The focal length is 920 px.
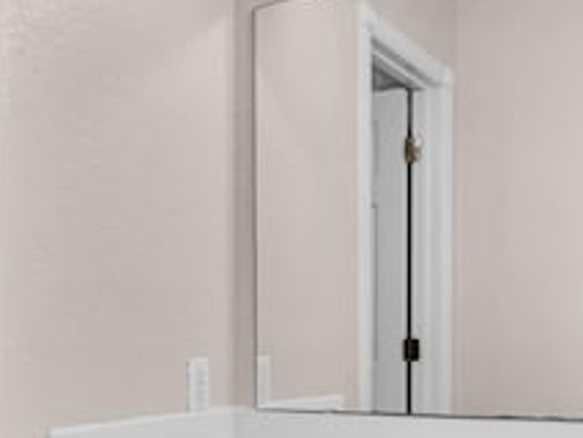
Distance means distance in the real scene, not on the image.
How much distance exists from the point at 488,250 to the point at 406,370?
0.31m

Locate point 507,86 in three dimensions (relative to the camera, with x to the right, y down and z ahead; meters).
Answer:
(0.44, -0.27, 1.87)

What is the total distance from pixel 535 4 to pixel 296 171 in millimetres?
619

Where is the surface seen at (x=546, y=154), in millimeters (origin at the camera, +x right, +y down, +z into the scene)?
(510, -127, 1820)

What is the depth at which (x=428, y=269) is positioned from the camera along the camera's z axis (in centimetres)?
193

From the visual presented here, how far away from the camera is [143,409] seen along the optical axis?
1.81m

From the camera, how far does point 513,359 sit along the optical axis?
70.7 inches

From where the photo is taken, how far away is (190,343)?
1.95 m

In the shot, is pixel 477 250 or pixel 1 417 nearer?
pixel 1 417

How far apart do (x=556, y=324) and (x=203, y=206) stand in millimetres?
792

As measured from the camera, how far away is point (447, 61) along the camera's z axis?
194 cm

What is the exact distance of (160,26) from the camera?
6.37 feet

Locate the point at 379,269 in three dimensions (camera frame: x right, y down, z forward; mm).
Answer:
(191, 111, 1972)

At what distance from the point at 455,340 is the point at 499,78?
0.54m

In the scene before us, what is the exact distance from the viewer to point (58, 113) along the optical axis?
1676 mm

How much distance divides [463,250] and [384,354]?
11.0 inches

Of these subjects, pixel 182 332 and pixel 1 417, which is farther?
pixel 182 332

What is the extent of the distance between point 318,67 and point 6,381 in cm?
97

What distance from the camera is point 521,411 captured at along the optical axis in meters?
1.77

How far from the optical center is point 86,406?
1679 mm

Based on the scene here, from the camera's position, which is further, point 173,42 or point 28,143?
point 173,42
